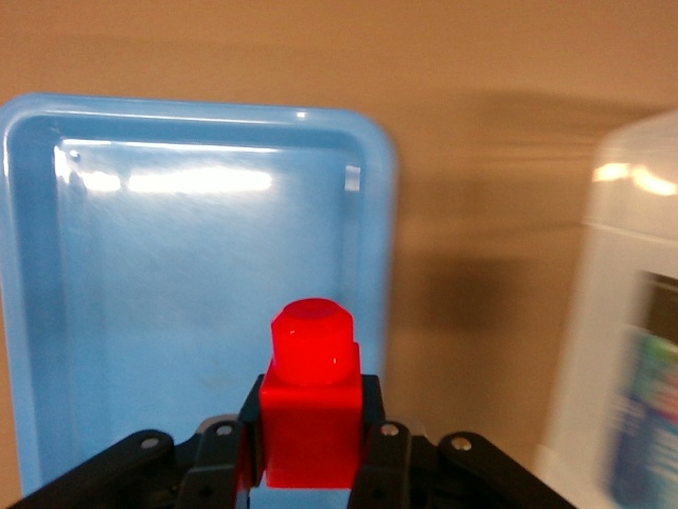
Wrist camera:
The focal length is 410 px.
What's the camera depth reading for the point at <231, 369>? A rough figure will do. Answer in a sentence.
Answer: Seen from the camera, the point at <231, 369> lies at a depth of 321mm.
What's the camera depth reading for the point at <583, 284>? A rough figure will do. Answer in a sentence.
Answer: Seen from the camera, the point at <583, 284> lies at a depth of 322mm.
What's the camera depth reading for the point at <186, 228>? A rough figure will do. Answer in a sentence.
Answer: Seen from the camera, the point at <186, 228> lies at a depth of 298mm.
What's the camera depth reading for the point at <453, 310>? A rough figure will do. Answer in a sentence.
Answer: Seen from the camera, the point at <453, 310> lies at a depth of 320mm.
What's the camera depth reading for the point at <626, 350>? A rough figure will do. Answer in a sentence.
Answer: Seen from the camera, the point at <626, 350> lies at a depth of 273mm.
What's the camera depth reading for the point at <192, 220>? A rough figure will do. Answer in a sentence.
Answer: Seen from the camera, the point at <192, 220> lies at a depth of 296mm.
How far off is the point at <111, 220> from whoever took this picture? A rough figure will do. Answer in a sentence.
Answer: The range from the camera to the point at <111, 220> is 294mm.
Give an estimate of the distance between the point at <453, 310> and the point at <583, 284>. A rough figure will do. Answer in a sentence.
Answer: Measured in 3D, the distance from the point at <453, 310> to the point at <583, 284> is 105mm.
